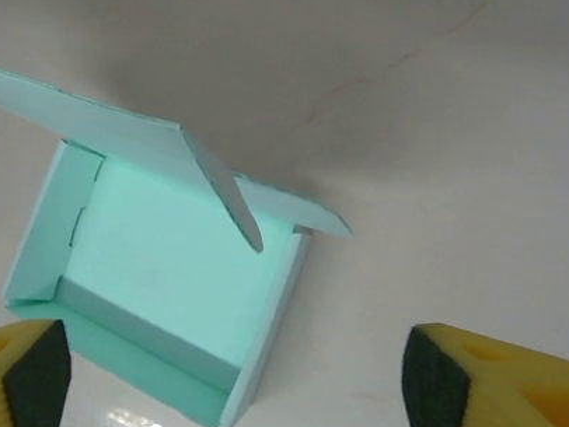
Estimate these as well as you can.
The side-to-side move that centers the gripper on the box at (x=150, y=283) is 5.0 cm left.
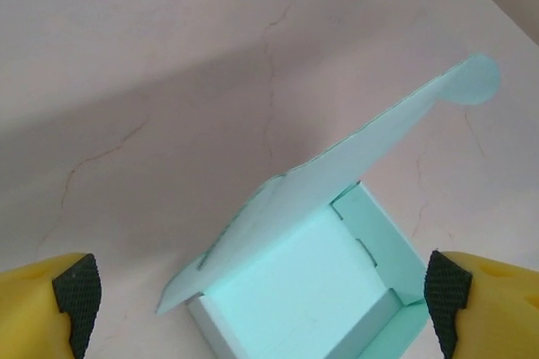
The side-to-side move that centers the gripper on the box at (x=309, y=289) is 3.7 cm right.
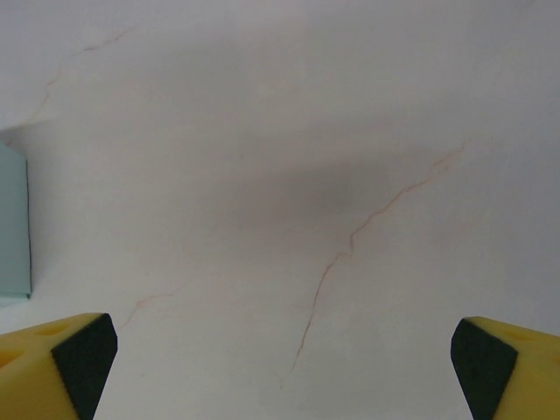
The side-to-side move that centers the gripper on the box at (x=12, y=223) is 17.5 cm left.
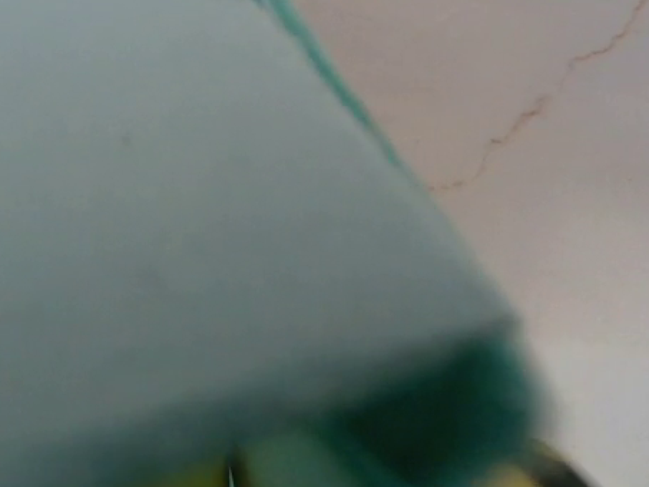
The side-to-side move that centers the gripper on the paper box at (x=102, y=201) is 2.8 cm left.
